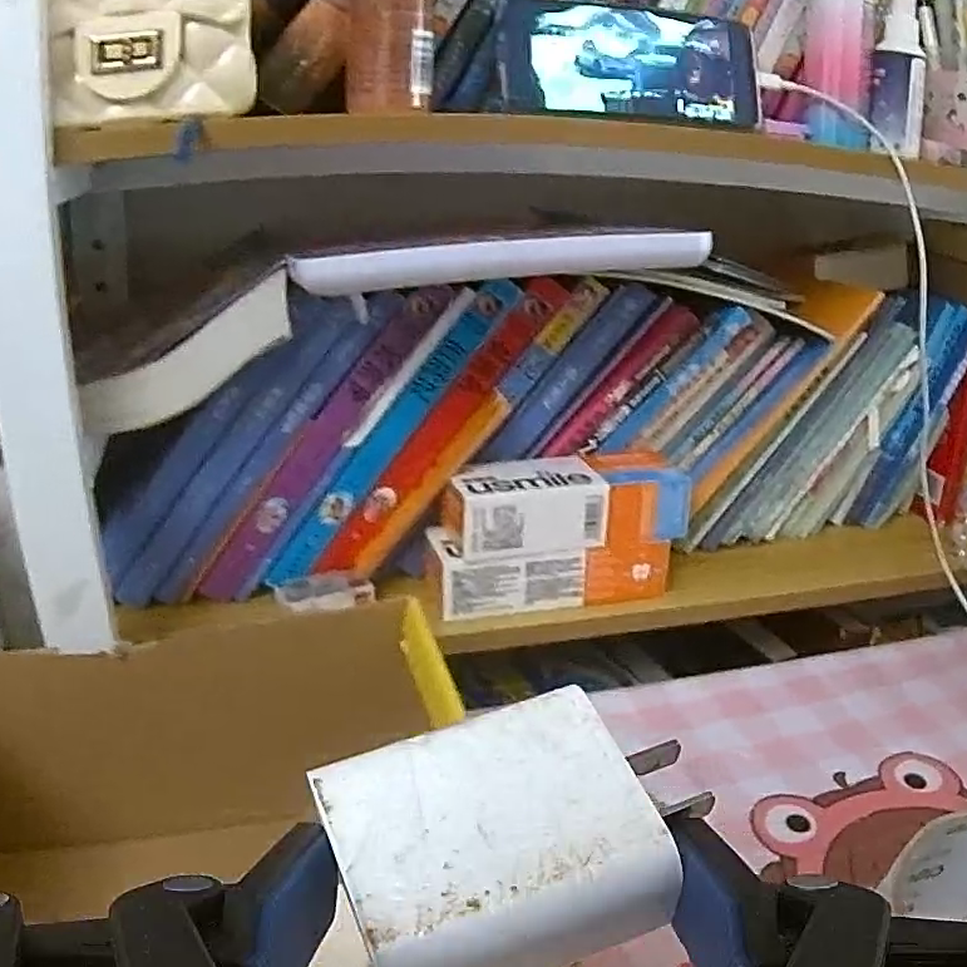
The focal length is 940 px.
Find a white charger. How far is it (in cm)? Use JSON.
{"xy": [493, 847], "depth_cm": 13.3}
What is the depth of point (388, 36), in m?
0.391
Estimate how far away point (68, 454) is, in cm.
41.0
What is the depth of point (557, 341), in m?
0.555
